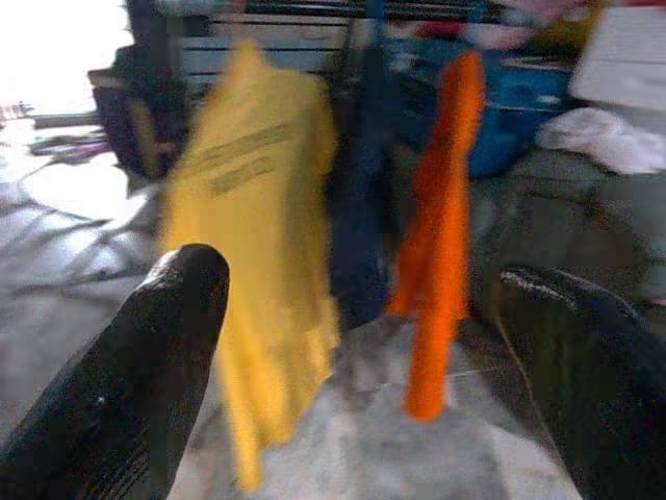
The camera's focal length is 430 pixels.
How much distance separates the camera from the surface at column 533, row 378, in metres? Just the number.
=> 0.084
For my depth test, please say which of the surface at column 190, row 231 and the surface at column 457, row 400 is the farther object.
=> surface at column 457, row 400
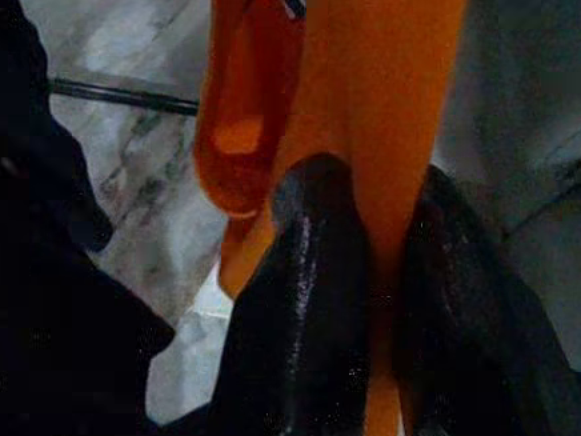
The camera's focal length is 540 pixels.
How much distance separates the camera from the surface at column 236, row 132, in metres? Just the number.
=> 0.180
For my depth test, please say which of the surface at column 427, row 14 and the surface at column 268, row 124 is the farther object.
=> surface at column 268, row 124
